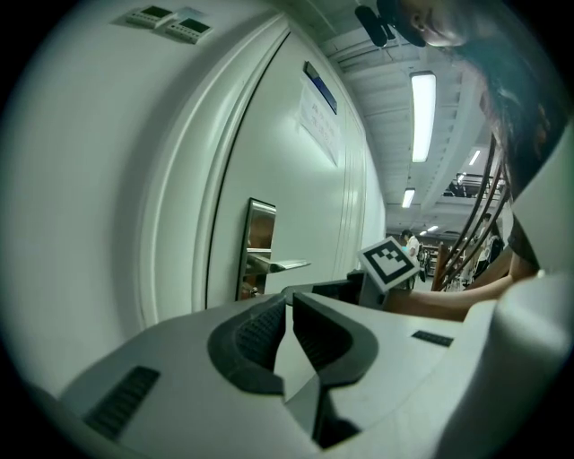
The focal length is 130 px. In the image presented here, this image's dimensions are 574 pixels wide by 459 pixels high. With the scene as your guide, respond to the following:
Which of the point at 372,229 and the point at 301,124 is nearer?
the point at 301,124

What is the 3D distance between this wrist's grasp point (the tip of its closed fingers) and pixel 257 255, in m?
0.18

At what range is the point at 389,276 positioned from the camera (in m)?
0.13

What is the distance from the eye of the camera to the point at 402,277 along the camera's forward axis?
12.6 cm

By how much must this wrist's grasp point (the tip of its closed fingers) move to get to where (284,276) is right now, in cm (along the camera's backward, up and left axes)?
(-24.8, -8.1, 1.7)

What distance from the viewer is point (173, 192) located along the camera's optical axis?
0.15m

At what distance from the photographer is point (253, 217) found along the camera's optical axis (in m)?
0.26

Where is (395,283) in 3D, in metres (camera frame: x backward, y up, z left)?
(-0.124, -0.064, -0.122)

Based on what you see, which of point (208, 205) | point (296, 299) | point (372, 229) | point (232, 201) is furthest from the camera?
point (372, 229)

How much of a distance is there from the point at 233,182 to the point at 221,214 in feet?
0.21

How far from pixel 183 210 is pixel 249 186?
0.439 feet

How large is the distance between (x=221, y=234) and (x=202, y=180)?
0.10m

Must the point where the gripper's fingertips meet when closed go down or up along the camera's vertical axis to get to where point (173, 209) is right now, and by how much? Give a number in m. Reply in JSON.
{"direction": "up", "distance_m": 0.079}

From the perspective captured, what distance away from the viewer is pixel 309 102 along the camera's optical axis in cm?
38.9

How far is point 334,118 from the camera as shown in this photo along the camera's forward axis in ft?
1.80

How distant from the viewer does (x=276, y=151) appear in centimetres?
30.4

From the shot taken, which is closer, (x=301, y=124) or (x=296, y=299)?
(x=296, y=299)

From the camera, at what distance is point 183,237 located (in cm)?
16.9

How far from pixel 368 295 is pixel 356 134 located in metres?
1.13

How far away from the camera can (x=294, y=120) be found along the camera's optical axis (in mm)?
340

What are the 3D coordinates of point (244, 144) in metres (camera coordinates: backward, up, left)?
(-0.239, 0.167, 0.088)

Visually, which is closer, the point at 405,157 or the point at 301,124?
the point at 301,124

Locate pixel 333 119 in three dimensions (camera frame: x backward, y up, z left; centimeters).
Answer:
(-53.1, 52.2, -21.6)

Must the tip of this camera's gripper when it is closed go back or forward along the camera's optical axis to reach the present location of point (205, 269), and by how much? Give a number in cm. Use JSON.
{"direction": "forward", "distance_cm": 9.7}

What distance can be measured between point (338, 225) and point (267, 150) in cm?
47.0

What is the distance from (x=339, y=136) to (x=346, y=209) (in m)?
0.39

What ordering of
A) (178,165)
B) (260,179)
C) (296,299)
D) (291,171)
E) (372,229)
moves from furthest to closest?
1. (372,229)
2. (291,171)
3. (260,179)
4. (178,165)
5. (296,299)
